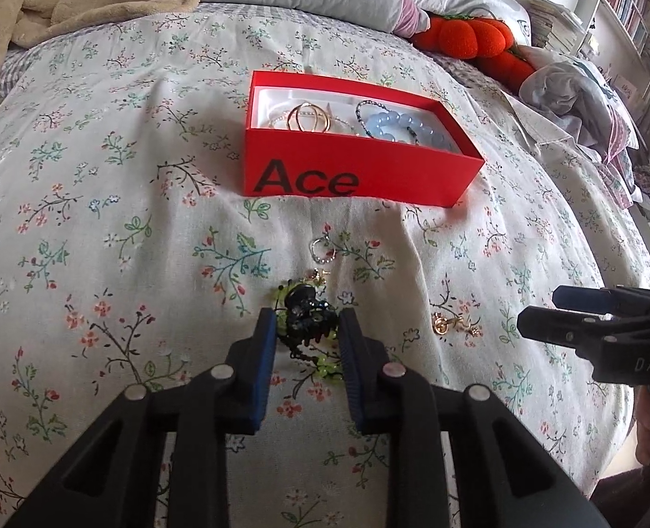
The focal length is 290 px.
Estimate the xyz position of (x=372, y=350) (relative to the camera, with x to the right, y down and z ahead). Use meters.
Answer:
(0.015, 0.028, 0.089)

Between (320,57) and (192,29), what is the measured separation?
8.36 inches

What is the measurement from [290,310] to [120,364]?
0.303ft

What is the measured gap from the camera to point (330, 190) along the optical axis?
0.654 ft

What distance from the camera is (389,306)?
16.0 cm

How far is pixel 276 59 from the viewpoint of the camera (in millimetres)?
329

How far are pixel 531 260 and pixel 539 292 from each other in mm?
33

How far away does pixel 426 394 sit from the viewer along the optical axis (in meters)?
0.068

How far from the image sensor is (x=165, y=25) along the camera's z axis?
279 millimetres

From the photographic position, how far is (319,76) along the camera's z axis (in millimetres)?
202

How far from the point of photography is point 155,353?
0.121 metres

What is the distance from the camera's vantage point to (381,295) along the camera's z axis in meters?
0.166

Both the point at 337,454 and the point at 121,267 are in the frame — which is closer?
the point at 337,454

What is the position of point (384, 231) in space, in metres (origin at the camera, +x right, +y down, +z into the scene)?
(0.040, -0.021, 0.189)

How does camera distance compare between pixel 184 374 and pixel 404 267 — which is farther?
pixel 404 267

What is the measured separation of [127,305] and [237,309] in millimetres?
63

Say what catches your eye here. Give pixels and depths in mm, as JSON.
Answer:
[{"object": "bed", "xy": [83, 194], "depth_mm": 147}]

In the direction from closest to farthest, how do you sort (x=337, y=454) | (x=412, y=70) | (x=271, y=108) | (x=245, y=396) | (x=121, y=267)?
(x=245, y=396) → (x=337, y=454) → (x=121, y=267) → (x=271, y=108) → (x=412, y=70)
